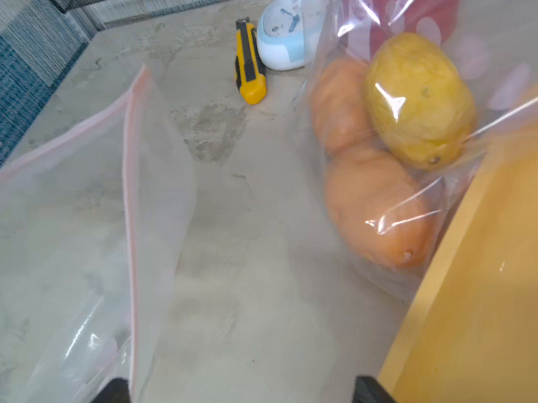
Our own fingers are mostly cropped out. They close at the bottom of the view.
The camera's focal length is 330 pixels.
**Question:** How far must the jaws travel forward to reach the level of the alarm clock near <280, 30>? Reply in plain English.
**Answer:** To be level with the alarm clock near <280, 30>, the gripper must still advance 0.384 m.

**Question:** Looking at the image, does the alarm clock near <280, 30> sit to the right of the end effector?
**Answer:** Yes

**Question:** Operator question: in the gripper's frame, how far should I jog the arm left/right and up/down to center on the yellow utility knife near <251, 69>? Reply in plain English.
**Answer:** The sideways and vertical offset from the gripper's axis to the yellow utility knife near <251, 69> is 0.009 m right and 0.055 m up.

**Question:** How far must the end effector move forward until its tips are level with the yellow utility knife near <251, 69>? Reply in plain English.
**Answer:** For the fingertips to be even with the yellow utility knife near <251, 69>, the arm must advance 0.361 m.

